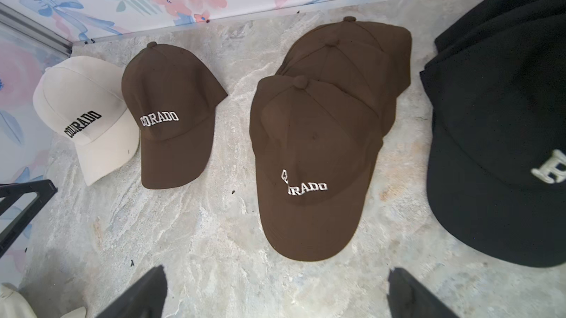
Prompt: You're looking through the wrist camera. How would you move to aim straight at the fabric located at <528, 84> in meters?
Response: Right by 0.243m, up by 0.035m

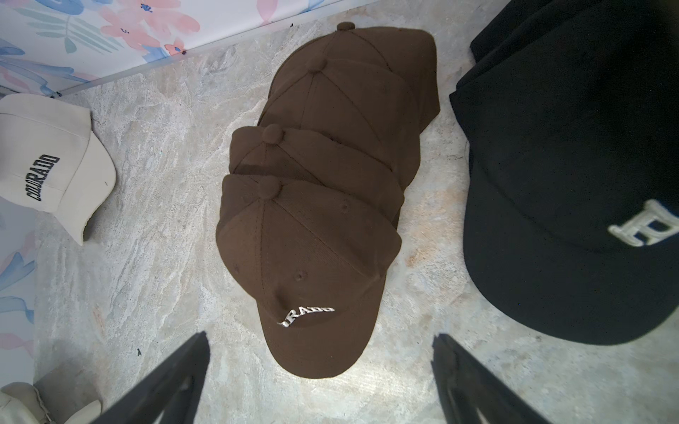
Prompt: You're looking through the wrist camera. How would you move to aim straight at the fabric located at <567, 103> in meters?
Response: Right by 0.174m, up by 0.076m

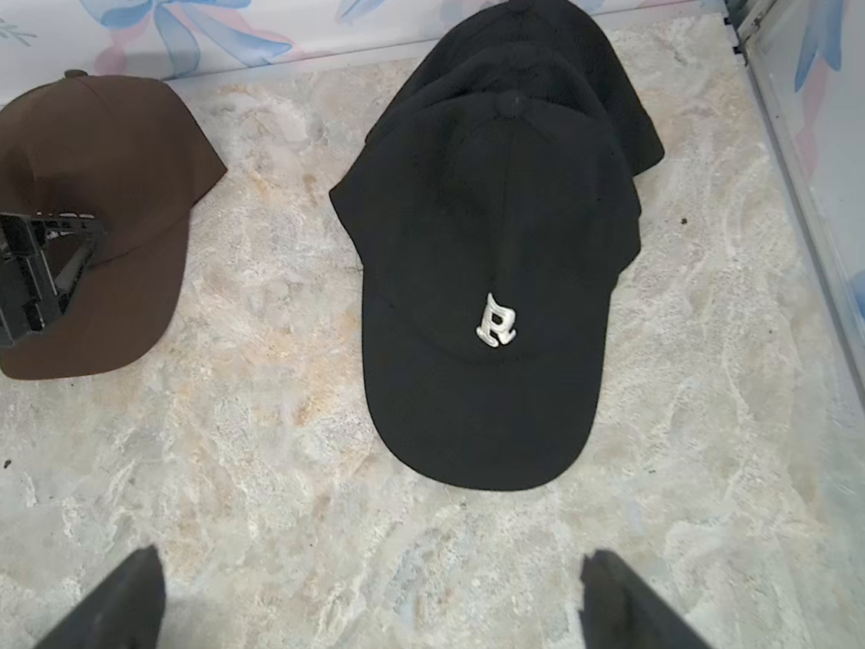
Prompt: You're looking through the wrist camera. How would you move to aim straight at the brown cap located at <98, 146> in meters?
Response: Left by 0.207m, up by 0.005m

